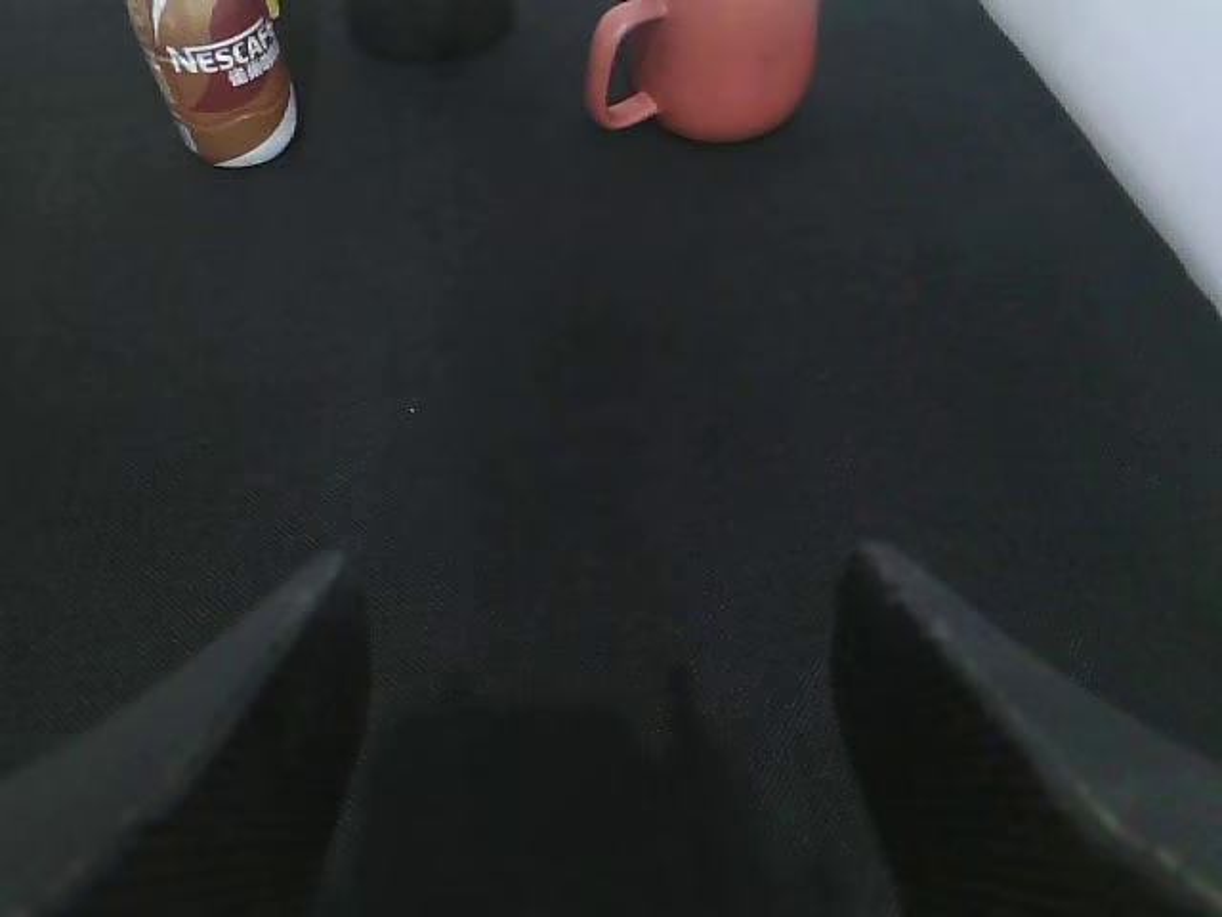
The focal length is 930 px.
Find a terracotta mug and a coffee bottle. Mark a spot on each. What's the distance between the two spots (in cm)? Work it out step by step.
Terracotta mug: pixel (722, 67), depth ≈ 37.7 cm
Coffee bottle: pixel (214, 56), depth ≈ 35.5 cm
Offset across the image ≈ 19.3 cm
Depth offset = 37.7 - 35.5 = 2.2 cm
Total distance = √(offset across the image² + depth offset²) = √(19.3² + 2.2²) = 19.4 cm
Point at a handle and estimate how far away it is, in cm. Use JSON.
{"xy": [617, 115], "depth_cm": 39.8}
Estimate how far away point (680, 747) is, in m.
0.247
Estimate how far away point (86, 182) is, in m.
0.386
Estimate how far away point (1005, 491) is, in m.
0.291
